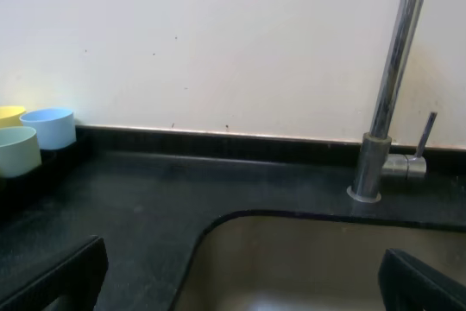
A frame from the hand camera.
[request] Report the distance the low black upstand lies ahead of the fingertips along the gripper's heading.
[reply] ~15.5 inches
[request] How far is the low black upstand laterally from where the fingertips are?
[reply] 1.5 inches to the left
